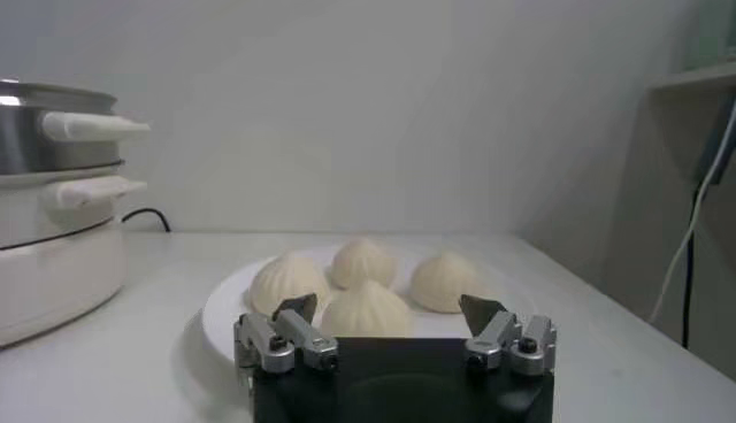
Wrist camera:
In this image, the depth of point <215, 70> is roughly 0.643 m.
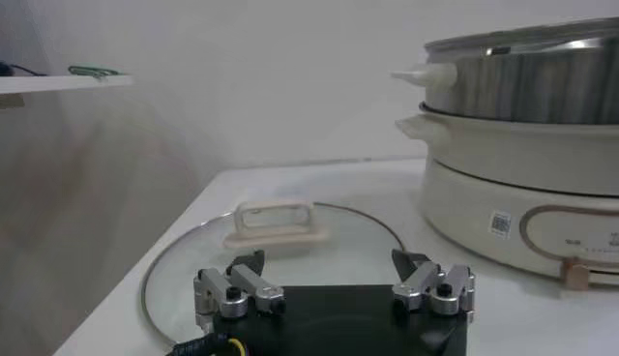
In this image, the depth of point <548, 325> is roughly 0.246 m.
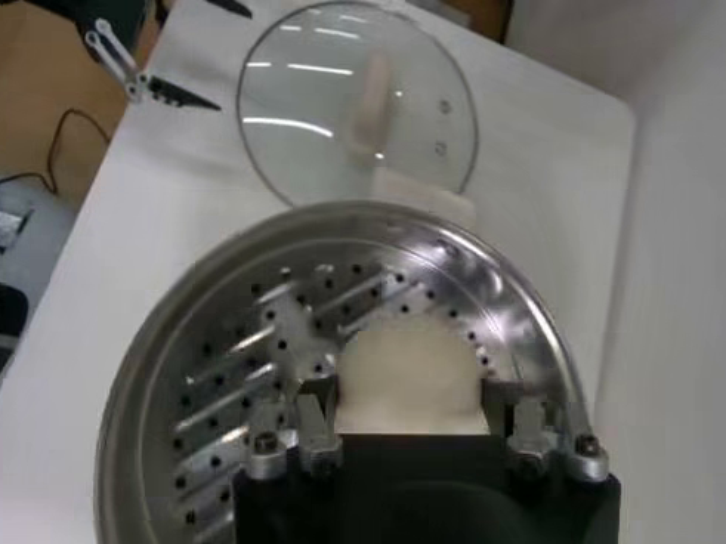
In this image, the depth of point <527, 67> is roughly 0.641 m.
